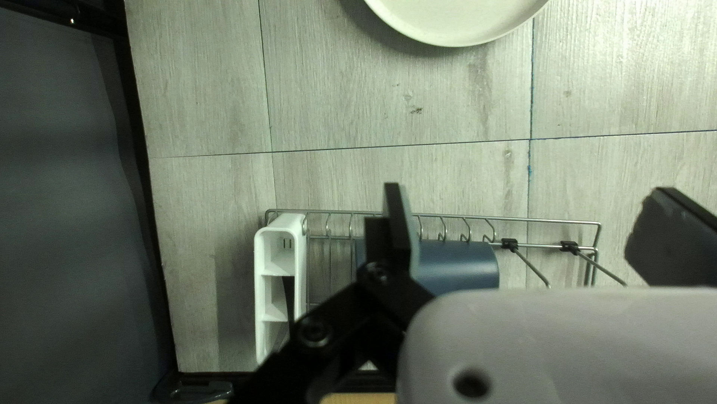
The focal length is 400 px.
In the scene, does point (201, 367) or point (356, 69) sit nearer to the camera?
point (356, 69)

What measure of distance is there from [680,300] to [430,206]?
0.412m

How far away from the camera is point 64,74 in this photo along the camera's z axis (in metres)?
0.461

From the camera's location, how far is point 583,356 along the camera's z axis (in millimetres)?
68

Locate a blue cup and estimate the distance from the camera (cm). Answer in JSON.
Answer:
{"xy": [460, 264], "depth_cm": 42.3}

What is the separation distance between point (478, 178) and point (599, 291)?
0.413 meters

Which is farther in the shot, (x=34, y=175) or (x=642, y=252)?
(x=34, y=175)

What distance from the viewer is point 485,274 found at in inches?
16.61

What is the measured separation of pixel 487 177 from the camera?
47.9 centimetres

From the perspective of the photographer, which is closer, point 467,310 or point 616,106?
point 467,310

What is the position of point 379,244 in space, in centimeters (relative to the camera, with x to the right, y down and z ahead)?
(0.7, 1.3, 12.3)

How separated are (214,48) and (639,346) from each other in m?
0.500

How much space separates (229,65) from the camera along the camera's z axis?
1.556ft

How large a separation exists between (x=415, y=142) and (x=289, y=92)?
0.159 meters

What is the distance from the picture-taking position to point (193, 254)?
521 millimetres

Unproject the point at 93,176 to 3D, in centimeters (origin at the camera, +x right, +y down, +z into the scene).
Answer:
(-31.2, -3.1, 47.8)

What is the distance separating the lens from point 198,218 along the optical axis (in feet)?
1.677

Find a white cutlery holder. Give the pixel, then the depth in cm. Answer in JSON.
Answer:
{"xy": [264, 300], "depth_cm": 42.5}

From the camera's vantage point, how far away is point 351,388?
0.530m
